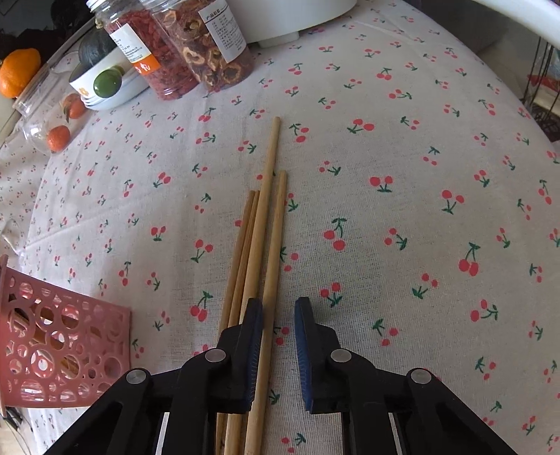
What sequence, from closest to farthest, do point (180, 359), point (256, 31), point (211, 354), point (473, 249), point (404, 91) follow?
point (211, 354) → point (473, 249) → point (180, 359) → point (404, 91) → point (256, 31)

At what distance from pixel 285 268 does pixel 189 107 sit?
0.589ft

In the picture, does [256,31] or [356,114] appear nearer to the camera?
[356,114]

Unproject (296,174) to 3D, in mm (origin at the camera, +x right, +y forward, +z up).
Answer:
(9, 156, 37)

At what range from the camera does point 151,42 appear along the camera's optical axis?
0.524ft

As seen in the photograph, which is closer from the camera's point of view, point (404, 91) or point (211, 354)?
point (211, 354)

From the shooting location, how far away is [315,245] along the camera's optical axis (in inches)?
5.42

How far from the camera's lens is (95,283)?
0.171m

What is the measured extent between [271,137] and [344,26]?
0.178 m

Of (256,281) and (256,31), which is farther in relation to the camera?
(256,31)

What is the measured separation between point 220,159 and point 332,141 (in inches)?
3.10

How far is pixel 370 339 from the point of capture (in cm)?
11.2

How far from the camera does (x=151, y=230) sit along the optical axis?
172 mm

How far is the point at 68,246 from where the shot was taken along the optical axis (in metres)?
0.198

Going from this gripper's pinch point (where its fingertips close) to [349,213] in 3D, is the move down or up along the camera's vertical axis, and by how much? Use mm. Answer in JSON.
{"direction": "up", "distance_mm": 48}

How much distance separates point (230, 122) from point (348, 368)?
0.185 meters

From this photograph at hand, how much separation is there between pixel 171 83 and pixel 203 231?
0.168 metres

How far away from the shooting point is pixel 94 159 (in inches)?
9.19

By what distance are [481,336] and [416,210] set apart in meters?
0.078

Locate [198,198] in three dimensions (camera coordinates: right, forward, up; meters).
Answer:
(-0.056, 0.169, 0.025)

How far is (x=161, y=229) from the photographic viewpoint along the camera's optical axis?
0.170 meters

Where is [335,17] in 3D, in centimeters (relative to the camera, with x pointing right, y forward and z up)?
(6.2, 21.4, 25.0)

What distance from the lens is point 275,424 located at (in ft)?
0.352

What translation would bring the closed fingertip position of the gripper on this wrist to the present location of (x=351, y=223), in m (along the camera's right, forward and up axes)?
(0.036, 0.007, 0.043)

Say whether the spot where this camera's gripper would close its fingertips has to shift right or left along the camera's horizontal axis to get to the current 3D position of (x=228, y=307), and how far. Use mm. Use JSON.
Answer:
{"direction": "left", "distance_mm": 30}

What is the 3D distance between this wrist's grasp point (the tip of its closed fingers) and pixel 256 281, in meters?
0.020

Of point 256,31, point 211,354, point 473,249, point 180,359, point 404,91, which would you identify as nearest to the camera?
point 211,354
